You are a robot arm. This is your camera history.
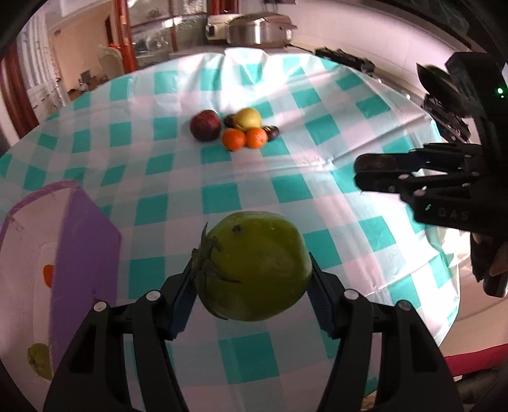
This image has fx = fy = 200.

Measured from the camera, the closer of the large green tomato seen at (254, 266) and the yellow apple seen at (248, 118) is the large green tomato.
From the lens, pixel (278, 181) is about 32.2 cm away.
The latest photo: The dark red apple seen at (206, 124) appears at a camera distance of 35.9 cm.
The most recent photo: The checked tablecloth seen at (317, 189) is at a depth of 31.4 cm.
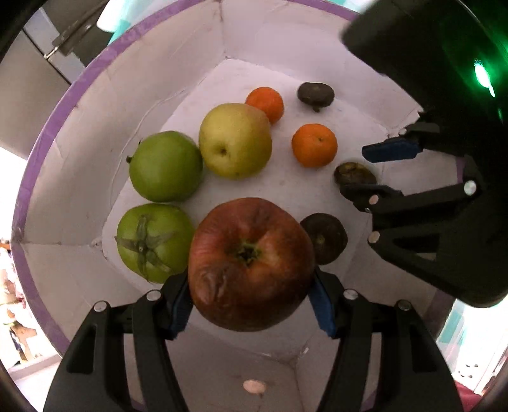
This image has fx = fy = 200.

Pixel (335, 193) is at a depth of 17.6 cm.
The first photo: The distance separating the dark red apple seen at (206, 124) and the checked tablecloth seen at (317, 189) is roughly 24.8 cm.
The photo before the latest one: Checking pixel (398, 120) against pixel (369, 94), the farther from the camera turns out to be pixel (369, 94).
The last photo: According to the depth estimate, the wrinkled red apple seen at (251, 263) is 7.4 cm from the camera.
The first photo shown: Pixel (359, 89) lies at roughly 31.2 cm from the camera.
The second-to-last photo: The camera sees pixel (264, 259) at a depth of 7.9 cm.
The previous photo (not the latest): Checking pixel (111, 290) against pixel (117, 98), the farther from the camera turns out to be pixel (117, 98).
